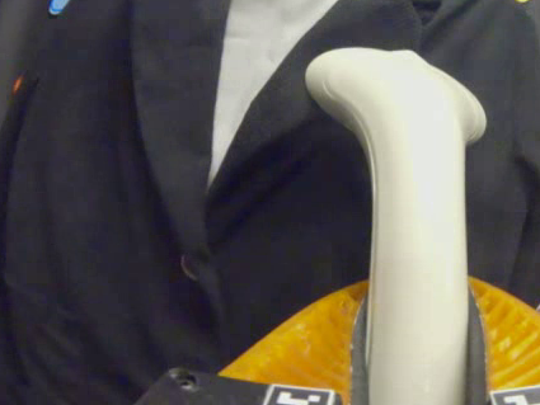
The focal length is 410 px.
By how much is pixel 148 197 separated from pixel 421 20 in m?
0.23

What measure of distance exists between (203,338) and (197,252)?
63 millimetres

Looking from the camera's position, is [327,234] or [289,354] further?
[327,234]

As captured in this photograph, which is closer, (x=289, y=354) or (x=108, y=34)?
(x=289, y=354)

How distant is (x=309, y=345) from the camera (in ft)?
0.33

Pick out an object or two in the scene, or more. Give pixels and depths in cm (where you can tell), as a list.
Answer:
- steamer (413,225)
- jacket (134,161): 25.3 cm
- white shirt (261,47): 25.4 cm

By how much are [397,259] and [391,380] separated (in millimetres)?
40

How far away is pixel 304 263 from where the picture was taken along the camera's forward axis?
0.24 meters

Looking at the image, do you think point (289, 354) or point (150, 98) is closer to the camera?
point (289, 354)

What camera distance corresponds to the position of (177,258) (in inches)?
9.58

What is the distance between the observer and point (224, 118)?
25.2cm

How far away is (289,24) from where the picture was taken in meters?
0.25

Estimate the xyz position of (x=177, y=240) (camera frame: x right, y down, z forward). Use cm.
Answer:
(-5.7, 2.8, 24.1)

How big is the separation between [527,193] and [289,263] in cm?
16.9

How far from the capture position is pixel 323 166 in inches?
9.31

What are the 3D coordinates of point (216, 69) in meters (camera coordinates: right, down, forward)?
(-0.039, -0.095, 0.254)

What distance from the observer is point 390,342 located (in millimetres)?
98

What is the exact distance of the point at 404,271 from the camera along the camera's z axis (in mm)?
107
